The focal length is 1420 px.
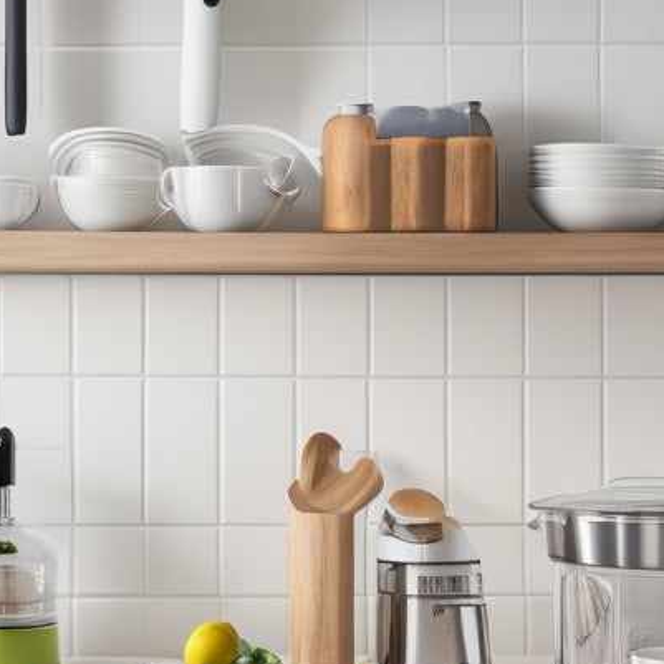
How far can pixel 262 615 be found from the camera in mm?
1833

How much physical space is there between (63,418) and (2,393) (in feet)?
0.28

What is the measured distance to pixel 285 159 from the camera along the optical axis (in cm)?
168

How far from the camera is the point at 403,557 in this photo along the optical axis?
155 centimetres

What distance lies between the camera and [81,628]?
182 centimetres

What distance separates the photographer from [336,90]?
1865mm

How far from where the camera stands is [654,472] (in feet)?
6.13

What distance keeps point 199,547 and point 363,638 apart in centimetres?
25

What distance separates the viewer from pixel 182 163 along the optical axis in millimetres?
1844

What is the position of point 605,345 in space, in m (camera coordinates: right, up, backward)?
(0.35, -0.02, -1.87)

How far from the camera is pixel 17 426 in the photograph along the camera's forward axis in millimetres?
1829

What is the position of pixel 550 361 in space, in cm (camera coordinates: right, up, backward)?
(28, -4, -187)

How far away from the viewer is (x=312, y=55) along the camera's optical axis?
187 cm

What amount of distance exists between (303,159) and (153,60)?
0.24 metres

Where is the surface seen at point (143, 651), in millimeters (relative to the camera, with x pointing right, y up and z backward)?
(-247, -418, -1823)

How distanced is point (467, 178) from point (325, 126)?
183 millimetres

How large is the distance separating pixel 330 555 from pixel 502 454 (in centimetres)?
28

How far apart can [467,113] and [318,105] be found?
0.72 feet
